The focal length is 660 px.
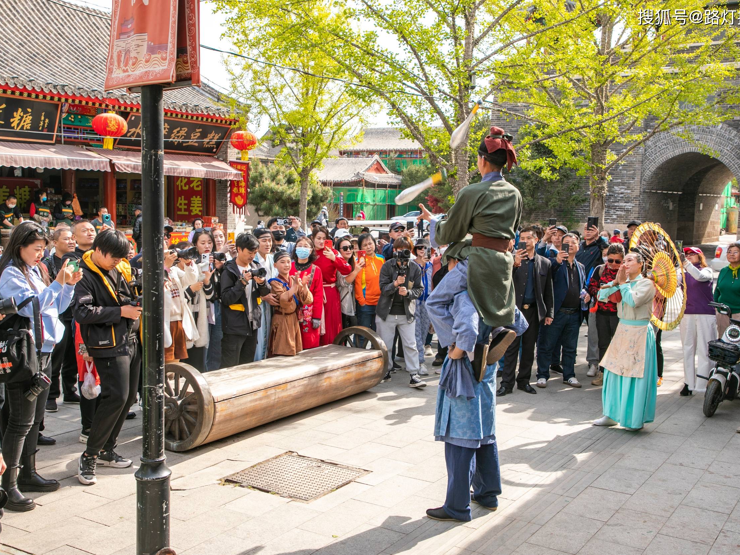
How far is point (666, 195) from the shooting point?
28.0 metres

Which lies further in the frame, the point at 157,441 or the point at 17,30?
the point at 17,30

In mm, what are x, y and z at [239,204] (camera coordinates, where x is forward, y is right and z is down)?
(19707, -3878, -2172)

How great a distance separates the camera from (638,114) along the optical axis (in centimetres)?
1615

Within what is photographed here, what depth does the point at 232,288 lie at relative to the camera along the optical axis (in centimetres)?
670

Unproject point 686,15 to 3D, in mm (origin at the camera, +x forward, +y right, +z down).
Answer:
(16182, 7750, -6427)

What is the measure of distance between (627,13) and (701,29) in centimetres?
458

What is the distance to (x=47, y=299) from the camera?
471cm

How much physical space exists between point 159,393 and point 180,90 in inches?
759

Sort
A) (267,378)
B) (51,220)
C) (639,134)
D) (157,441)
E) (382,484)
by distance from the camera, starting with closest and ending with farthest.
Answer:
(157,441)
(382,484)
(267,378)
(51,220)
(639,134)

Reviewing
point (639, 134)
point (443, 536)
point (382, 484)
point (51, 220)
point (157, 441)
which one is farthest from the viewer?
point (639, 134)

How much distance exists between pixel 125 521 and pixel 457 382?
2.34 m

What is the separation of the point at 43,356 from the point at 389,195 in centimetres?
3923

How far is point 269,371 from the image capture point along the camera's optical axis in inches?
244

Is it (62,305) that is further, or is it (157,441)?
(62,305)

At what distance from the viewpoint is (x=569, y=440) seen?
6.08 metres

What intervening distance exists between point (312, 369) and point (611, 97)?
1364cm

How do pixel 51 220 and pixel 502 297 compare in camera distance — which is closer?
pixel 502 297

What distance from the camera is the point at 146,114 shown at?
3403 millimetres

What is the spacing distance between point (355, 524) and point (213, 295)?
3399mm

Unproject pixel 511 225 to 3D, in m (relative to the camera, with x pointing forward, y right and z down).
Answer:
(4.43, 0.95, -0.35)

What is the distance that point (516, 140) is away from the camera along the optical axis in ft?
87.8

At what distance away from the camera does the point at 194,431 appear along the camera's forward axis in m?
5.39
